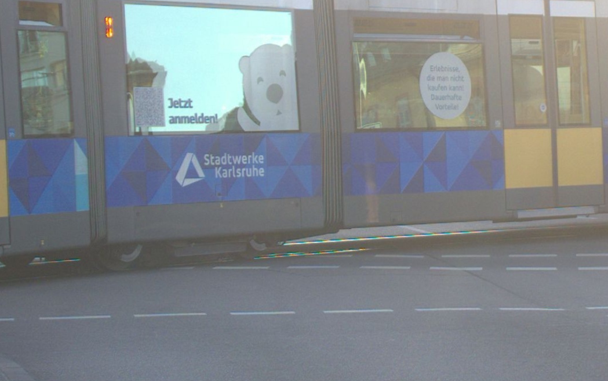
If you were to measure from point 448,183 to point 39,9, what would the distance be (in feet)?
18.0

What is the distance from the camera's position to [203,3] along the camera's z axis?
1910 cm

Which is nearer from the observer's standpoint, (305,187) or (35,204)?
(35,204)

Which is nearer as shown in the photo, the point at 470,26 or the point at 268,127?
the point at 268,127

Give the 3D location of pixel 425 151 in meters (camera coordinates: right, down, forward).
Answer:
(1.28, -0.41, 21.03)

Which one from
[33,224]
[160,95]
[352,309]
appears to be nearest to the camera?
[352,309]

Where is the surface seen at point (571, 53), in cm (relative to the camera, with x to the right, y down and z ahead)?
(313, -159, 2307)

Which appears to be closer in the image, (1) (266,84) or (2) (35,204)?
(2) (35,204)

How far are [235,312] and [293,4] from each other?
18.6ft

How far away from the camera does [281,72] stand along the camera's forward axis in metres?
19.8

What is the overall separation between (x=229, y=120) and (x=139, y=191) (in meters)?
1.49

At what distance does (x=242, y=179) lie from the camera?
1942 centimetres

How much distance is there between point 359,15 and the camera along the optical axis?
20.6 meters

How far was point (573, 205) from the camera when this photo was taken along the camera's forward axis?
73.4 feet

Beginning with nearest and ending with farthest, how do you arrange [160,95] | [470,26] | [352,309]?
[352,309], [160,95], [470,26]

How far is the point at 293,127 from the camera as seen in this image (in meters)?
19.9

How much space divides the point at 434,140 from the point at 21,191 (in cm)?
556

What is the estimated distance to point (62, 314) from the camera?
15.1 meters

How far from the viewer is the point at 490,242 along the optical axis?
22.7 m

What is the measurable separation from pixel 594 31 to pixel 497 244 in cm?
270

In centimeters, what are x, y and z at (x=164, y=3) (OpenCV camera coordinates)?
(-131, -174, 1867)

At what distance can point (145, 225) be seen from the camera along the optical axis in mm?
18459

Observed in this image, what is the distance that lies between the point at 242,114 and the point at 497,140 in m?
3.42
